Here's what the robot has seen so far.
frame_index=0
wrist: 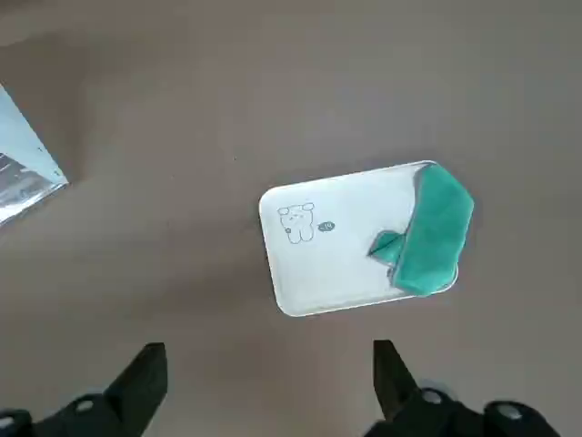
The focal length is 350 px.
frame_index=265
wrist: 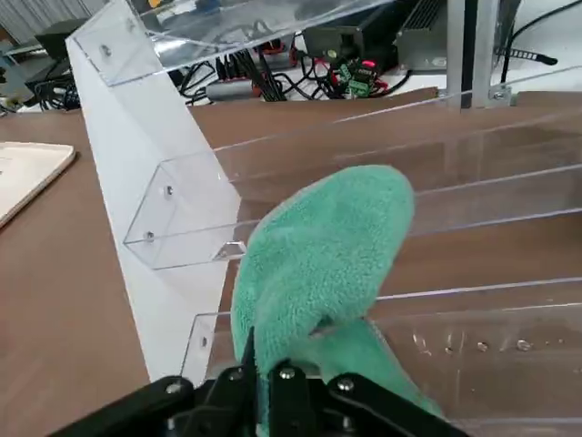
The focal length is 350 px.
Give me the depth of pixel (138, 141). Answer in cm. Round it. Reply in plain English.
The camera is 24 cm from pixel (138, 141).
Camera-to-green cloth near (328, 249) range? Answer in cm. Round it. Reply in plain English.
Roughly 14 cm from the viewpoint.
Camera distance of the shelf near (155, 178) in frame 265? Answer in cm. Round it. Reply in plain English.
25 cm or so.
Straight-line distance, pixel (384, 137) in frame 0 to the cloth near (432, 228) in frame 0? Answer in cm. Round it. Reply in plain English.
roughly 16 cm
